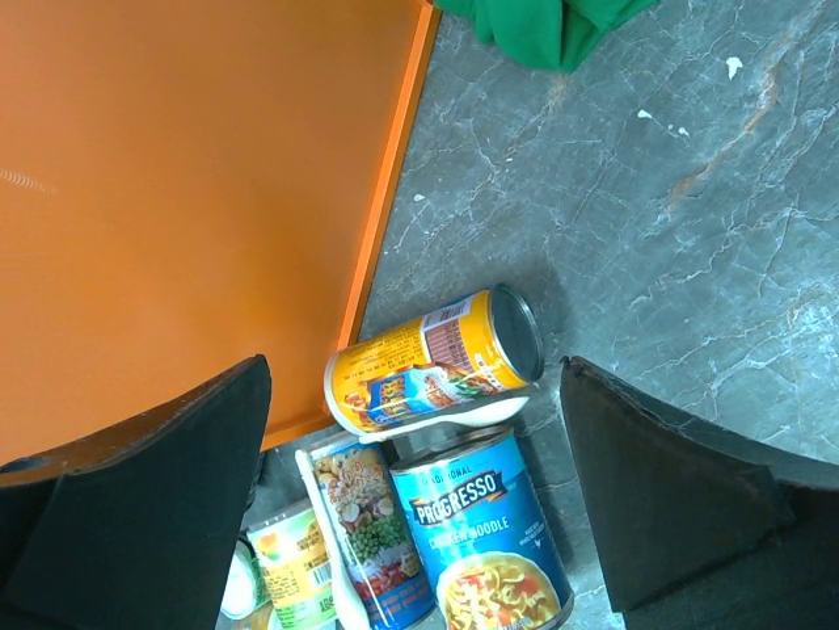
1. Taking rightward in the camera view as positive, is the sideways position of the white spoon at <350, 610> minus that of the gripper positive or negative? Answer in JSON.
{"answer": "negative"}
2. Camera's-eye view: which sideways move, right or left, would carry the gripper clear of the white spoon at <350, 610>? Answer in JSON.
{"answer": "right"}
